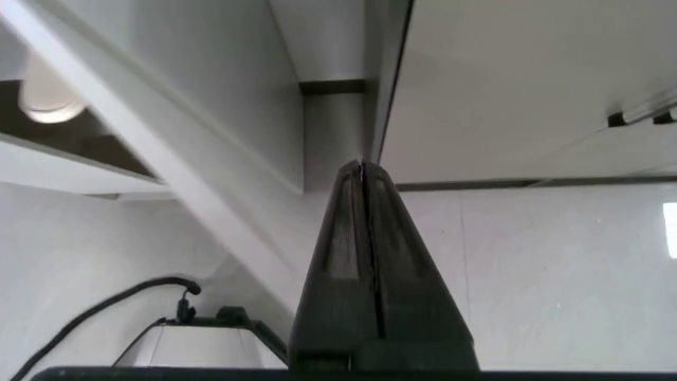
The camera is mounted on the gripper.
### Would you say the point at (452, 227) is behind the point at (529, 65), depth-wise, from the camera's view? Return a boolean.
true

### Depth to the point at (493, 278), please.
approx. 1011 mm

### Is the separation between the point at (59, 234) and the camera under 2700 mm? Return a boolean.
true

### Along the viewing direction, how far away is the point at (202, 334)?
approx. 801 mm

### Calculate the distance from the point at (493, 278) to the point at (39, 286).
approx. 1457 mm

### Distance from the point at (452, 227) to the point at (202, 334)?
approx. 756 mm

### how far away is the point at (39, 286) from the camera in this shot
approx. 1107 mm

